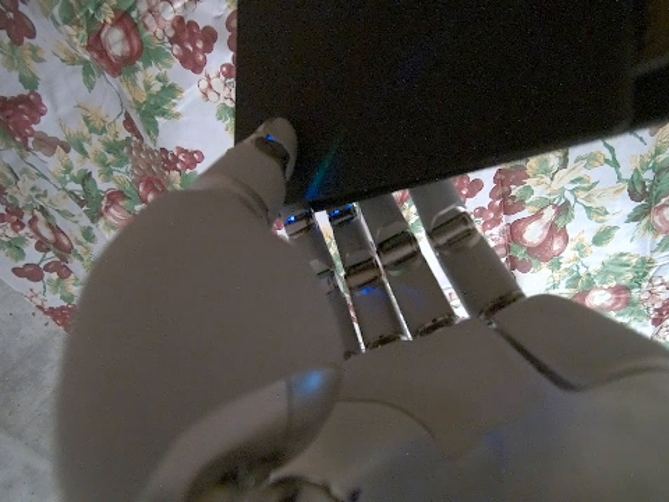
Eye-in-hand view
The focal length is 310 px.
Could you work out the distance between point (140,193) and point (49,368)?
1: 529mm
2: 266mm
1: 529mm
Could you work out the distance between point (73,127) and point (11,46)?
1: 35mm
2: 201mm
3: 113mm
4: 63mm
3: 113mm
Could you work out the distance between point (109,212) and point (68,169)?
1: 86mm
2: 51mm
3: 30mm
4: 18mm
1: 86mm
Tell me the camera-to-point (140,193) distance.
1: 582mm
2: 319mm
1: 582mm
